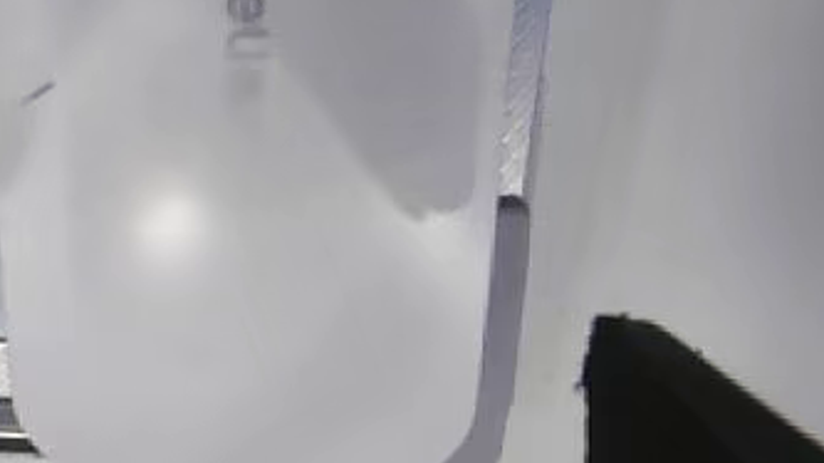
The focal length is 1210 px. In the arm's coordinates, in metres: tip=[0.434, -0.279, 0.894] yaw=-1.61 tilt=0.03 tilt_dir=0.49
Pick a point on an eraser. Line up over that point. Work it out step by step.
Eraser: pixel (236, 164)
Where the gripper would land: (227, 195)
Error right in the image ≈ 0.002 m
Error up in the image ≈ 0.004 m
Image right, in the arm's axes = (cos(yaw), sin(yaw)) = (cos(-1.61), sin(-1.61)) = (-0.039, -0.999)
Image up, in the arm's axes = (-sin(yaw), cos(yaw)) = (0.999, -0.039)
Move = error right * image right + error up * image up = 0.002 * (-0.039, -0.999) + 0.004 * (0.999, -0.039) = (0.004, -0.002) m
Goal = tip + move = (0.434, -0.279) + (0.004, -0.002) = (0.438, -0.281) m
Length of the move = sqrt(0.004^2 + (-0.002)^2) = 0.004 m
Lined up before the move (within 0.02 m)? 0.004 < 0.02, so yes
